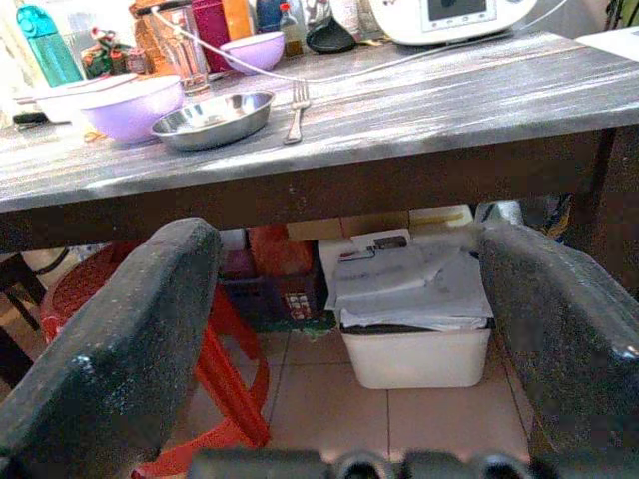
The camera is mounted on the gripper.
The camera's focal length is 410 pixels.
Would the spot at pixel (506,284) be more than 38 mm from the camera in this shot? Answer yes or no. Yes
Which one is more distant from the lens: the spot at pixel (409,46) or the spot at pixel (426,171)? The spot at pixel (409,46)
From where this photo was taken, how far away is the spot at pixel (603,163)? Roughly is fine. 373 mm
